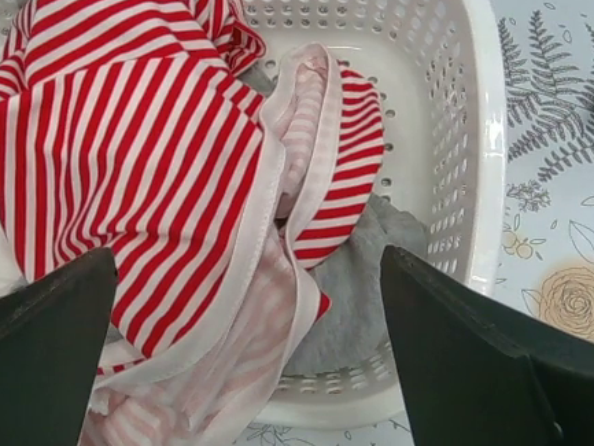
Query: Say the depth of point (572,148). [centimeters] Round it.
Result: Roughly 31 centimeters.
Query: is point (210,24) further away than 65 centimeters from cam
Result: no
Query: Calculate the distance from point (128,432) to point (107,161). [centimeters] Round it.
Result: Estimated: 11 centimeters.
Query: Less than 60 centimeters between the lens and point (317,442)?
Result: yes
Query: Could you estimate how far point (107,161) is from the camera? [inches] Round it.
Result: Depth: 9 inches.
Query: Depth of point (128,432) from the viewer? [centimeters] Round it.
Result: The depth is 22 centimeters.
